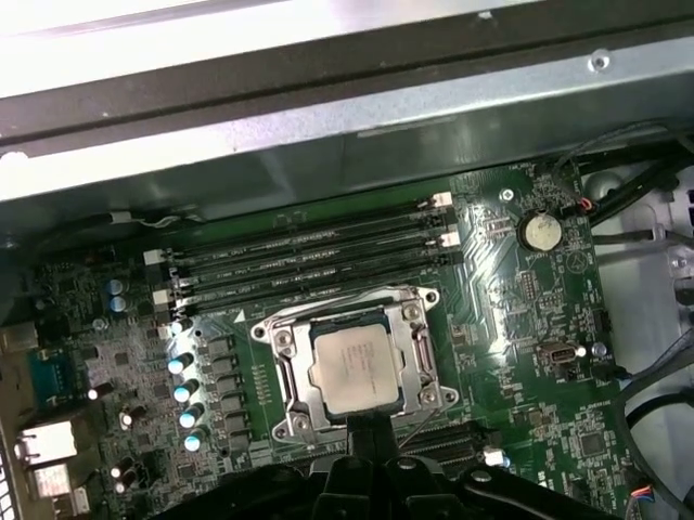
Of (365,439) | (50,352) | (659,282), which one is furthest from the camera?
(659,282)

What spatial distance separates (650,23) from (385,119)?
0.06m

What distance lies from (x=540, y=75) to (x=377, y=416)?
0.376 ft

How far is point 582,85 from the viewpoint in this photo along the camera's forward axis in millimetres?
85

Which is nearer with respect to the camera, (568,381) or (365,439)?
(365,439)

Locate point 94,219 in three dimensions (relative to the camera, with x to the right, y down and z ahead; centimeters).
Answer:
(-10.2, -1.8, 17.4)

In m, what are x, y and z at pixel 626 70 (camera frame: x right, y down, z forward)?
(0.056, -0.039, 0.085)

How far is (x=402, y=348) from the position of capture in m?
0.23

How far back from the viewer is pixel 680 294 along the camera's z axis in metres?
0.25

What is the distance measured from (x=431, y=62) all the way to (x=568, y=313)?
0.658ft

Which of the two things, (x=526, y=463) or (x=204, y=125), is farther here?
(x=526, y=463)

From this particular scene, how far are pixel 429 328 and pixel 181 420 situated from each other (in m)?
0.14

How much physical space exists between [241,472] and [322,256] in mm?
125

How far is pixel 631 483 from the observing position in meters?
0.24

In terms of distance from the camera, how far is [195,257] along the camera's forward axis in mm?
227

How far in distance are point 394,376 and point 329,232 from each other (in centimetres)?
8.4

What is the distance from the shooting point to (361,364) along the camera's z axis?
0.23m

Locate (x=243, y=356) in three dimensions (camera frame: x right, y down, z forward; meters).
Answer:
(-0.054, 0.050, 0.231)

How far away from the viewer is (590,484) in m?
0.24

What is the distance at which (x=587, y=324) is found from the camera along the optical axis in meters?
0.24

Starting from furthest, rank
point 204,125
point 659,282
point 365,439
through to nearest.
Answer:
point 659,282
point 365,439
point 204,125

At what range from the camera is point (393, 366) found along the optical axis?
0.744 feet

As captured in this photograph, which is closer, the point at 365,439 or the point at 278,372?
the point at 365,439
